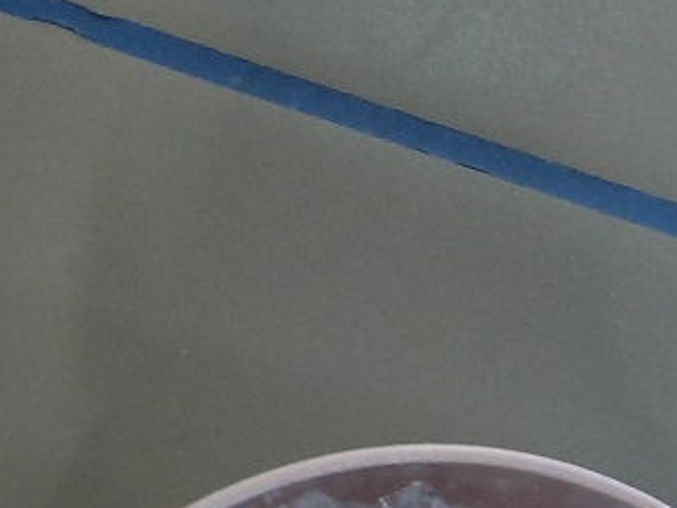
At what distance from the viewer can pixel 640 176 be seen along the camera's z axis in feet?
0.957

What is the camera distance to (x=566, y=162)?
0.290 meters

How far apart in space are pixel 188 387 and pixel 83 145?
0.076 metres

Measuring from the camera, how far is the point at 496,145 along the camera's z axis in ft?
0.947

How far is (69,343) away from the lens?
272mm

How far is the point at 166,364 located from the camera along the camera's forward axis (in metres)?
0.274

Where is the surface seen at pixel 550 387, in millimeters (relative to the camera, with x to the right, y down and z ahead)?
(63, 40, 283)

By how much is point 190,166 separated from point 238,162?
0.014 m

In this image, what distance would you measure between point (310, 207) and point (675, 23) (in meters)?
0.126

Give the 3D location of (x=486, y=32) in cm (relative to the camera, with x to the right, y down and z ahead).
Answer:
(4.4, -6.7, 29.2)

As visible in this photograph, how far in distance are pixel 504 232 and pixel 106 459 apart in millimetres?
134

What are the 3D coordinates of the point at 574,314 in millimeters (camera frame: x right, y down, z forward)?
(71, 18, 286)

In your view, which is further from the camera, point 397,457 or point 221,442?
point 221,442

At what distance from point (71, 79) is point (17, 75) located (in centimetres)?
1.5

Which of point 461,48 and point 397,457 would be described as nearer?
point 397,457

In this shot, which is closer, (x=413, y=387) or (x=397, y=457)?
(x=397, y=457)

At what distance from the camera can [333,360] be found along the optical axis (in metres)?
0.278

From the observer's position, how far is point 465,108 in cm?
28.9

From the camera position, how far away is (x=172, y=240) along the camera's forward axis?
0.278 metres

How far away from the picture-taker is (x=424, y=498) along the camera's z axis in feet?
0.726

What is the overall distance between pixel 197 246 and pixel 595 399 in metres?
0.126
